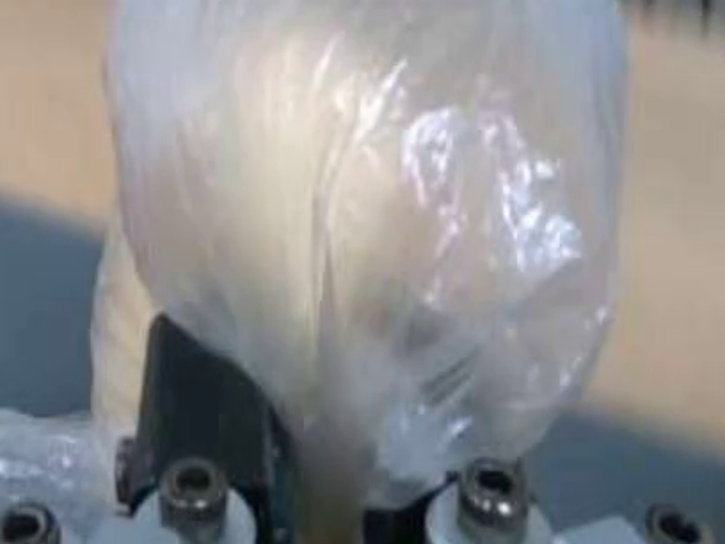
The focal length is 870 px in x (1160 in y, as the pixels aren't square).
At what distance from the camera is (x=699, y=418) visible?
0.33 metres

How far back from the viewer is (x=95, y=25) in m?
0.42

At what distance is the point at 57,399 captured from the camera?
0.27 metres

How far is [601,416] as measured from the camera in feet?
1.04

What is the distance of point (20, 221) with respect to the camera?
0.32 meters

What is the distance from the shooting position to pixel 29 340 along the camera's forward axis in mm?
286

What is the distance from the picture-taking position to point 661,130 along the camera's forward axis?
0.44 meters

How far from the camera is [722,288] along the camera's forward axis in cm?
37.3
